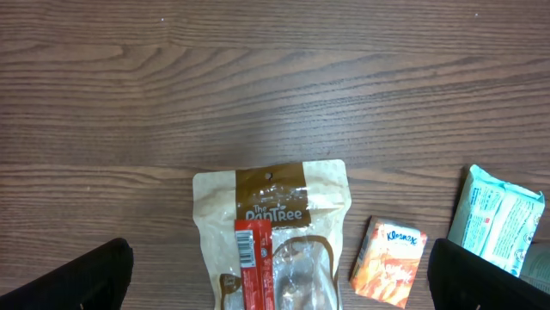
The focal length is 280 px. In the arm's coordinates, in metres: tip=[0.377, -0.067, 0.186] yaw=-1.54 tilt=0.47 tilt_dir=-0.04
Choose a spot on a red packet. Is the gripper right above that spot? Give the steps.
Red packet: at (253, 231)
Spot straight below the gripper: (268, 193)
Gap right in the picture ≈ -0.013 m
Gap up in the picture ≈ -0.033 m
Picture right, in the arm's axes = (cos(yaw), sin(yaw)) = (cos(-1.54), sin(-1.54)) = (0.031, -1.000)
Picture up, in the arm's axes = (-sin(yaw), cos(yaw)) = (1.000, 0.031)
Move = gap right × picture right + gap up × picture up = -0.013 × (0.031, -1.000) + (-0.033) × (1.000, 0.031) = (-0.033, 0.012) m
New position = tip + move = (0.377, -0.067) + (-0.033, 0.012) = (0.344, -0.055) m
Distance to move = √((-0.033)² + 0.012²) = 0.035 m
Lined up (within 0.02 m)? 0.035 ≥ 0.02, so no
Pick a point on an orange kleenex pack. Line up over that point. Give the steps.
Orange kleenex pack: at (394, 242)
Spot straight below the gripper: (268, 193)
Gap right in the picture ≈ 0.120 m
Gap up in the picture ≈ -0.045 m
Picture right, in the arm's axes = (cos(yaw), sin(yaw)) = (cos(-1.54), sin(-1.54)) = (0.031, -1.000)
Picture up, in the arm's axes = (-sin(yaw), cos(yaw)) = (1.000, 0.031)
Move = gap right × picture right + gap up × picture up = 0.120 × (0.031, -1.000) + (-0.045) × (1.000, 0.031) = (-0.041, -0.121) m
New position = tip + move = (0.377, -0.067) + (-0.041, -0.121) = (0.336, -0.188) m
Distance to move = √((-0.041)² + (-0.121)²) = 0.128 m
Already lined up (within 0.02 m)? 0.128 ≥ 0.02, so no
